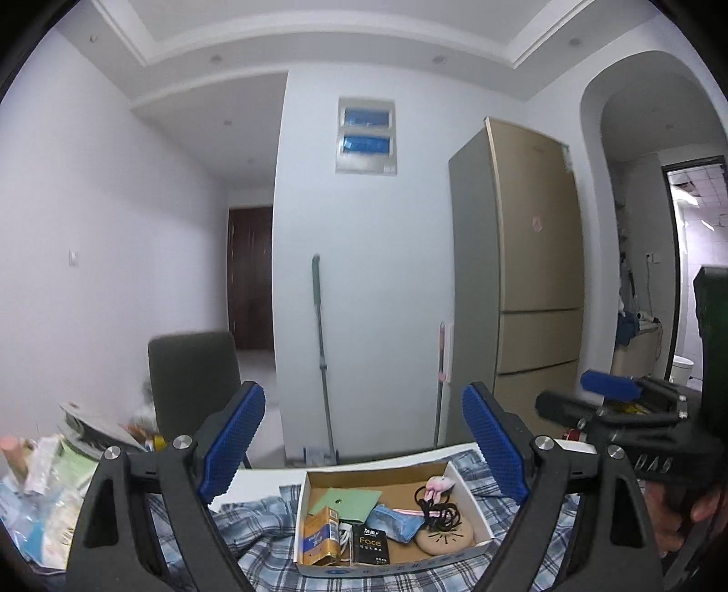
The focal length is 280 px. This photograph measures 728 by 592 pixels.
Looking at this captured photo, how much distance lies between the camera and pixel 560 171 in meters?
0.947

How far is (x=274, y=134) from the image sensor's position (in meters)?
2.208

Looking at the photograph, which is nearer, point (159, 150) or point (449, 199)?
point (449, 199)

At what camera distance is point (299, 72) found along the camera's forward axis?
1.228 m

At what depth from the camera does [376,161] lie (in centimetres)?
135.4

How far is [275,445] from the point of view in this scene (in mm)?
1728

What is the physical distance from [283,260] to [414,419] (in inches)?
44.73

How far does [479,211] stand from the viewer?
1.104m

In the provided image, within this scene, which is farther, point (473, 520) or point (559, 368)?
point (559, 368)

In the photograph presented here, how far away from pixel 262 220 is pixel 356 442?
339.1cm

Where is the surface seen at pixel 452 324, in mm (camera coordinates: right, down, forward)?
(487, 91, 1483)

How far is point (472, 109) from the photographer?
54.17 inches

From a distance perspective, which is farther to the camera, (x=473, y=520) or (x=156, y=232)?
(x=156, y=232)

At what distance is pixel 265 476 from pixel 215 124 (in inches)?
102.86

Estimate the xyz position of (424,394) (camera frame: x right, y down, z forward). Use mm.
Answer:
(343, 494, 1509)

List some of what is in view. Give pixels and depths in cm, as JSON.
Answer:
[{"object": "yellow carton", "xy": [321, 540], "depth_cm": 24.6}, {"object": "cardboard box", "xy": [473, 510], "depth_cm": 29.5}]

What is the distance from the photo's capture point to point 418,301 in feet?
4.766

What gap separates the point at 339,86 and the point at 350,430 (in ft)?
6.611
